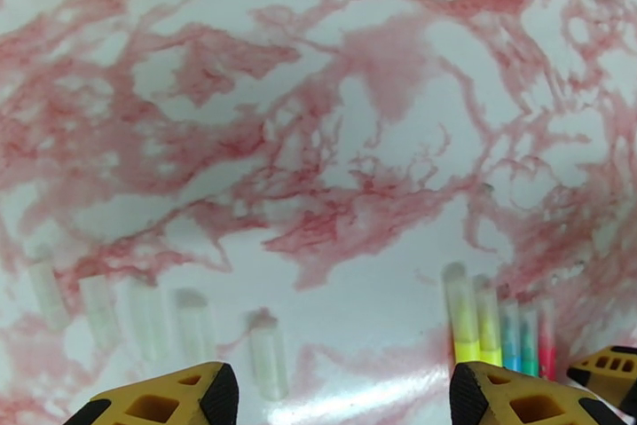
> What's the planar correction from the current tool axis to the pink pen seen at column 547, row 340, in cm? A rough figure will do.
The gripper should go 13cm to the right and 9cm down.
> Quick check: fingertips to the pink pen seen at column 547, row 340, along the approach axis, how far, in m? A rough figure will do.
0.08m or so.
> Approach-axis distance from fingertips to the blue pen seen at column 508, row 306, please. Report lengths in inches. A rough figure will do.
4in or so.
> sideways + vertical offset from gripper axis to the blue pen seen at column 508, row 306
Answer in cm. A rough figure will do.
To line the gripper up with the blue pen seen at column 508, row 306 in its own frame, it should move 10cm to the right and 7cm down.
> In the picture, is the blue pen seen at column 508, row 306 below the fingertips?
No.
